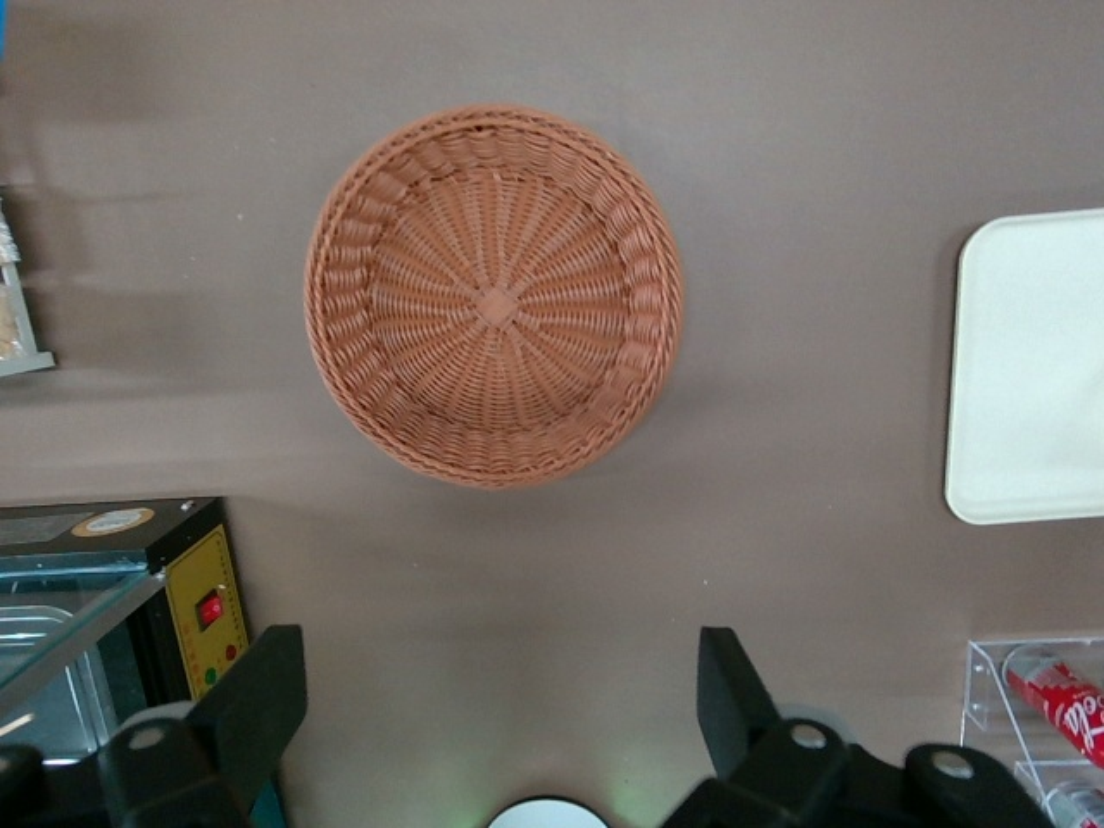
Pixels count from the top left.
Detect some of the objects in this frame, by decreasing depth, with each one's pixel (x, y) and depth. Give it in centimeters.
white rack: [996, 721], 65.7 cm
white rectangular tray: [1027, 428], 58.2 cm
red soda can: [1075, 706], 56.7 cm
white rack: [12, 301], 56.3 cm
brown wicker basket: [494, 294], 56.0 cm
black and yellow machine: [111, 613], 47.1 cm

